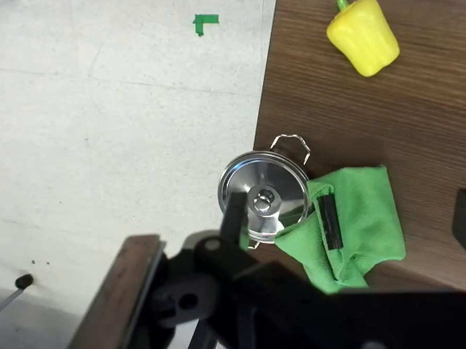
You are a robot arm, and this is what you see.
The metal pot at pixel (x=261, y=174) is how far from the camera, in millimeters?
393 millimeters
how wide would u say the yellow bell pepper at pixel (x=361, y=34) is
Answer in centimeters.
4.6 centimeters
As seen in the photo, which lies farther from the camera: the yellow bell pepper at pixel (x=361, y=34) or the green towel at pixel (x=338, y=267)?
the green towel
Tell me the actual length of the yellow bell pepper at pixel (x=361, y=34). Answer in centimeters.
7.2 centimeters
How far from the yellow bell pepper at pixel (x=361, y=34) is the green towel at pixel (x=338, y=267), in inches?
8.9 inches
